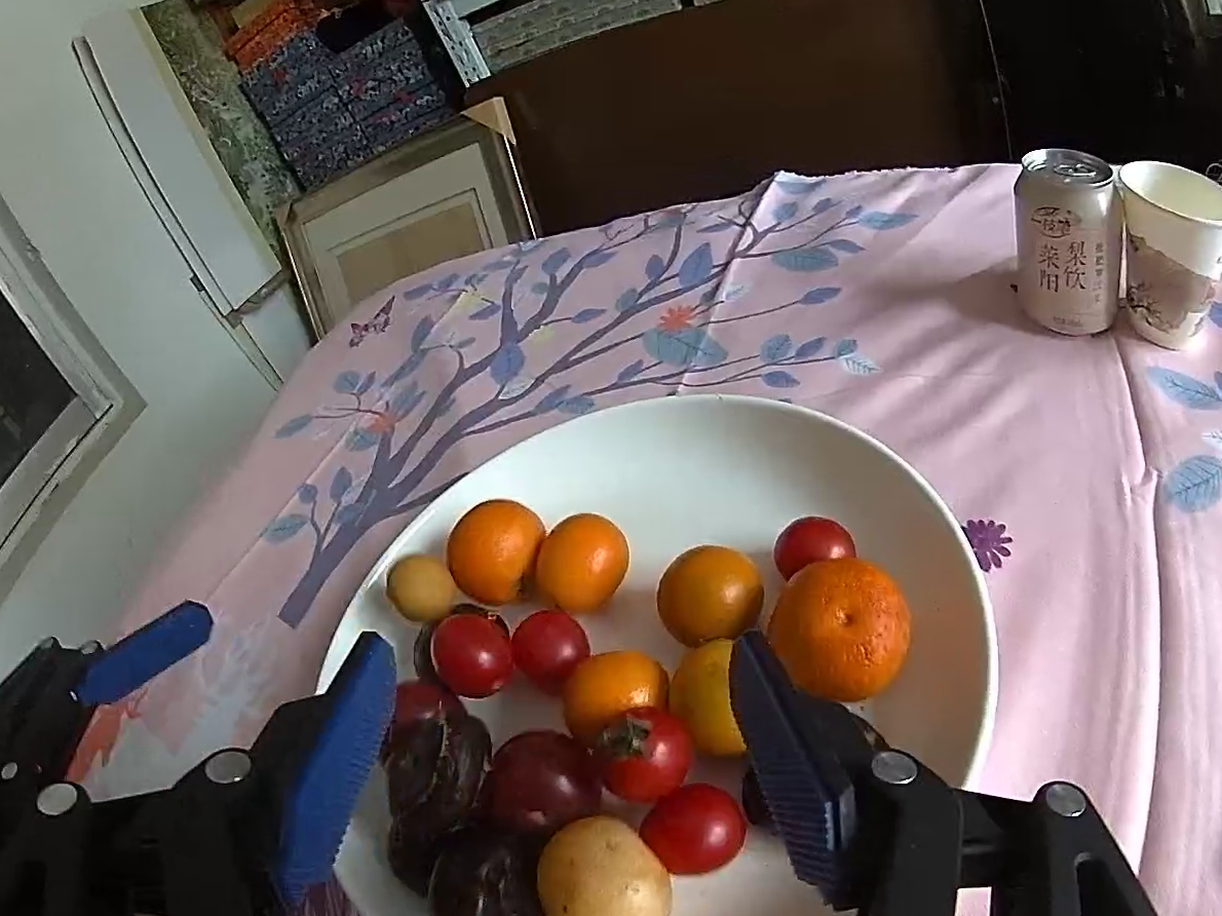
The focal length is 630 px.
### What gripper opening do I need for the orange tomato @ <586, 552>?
It's about 35 millimetres across.

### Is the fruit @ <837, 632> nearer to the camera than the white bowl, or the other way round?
The fruit sits closer.

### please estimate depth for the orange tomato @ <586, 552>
Close to 246 millimetres.

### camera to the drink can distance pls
It's 218 millimetres away.

